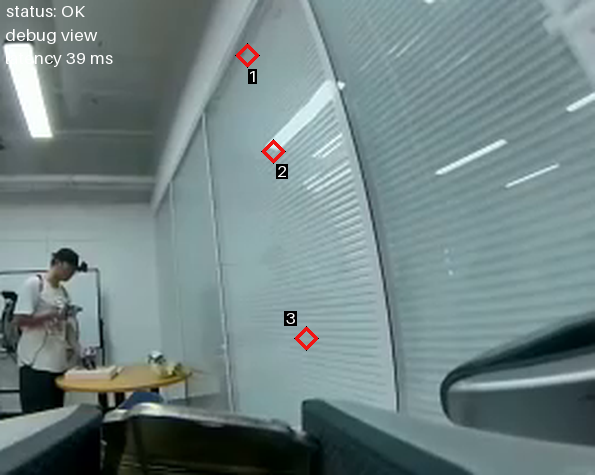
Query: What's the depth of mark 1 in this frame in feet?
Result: 4.6 ft.
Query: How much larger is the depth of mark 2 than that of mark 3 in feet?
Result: 0.6 ft more distance.
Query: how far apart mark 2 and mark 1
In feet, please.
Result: Roughly 1.8 ft in a straight line.
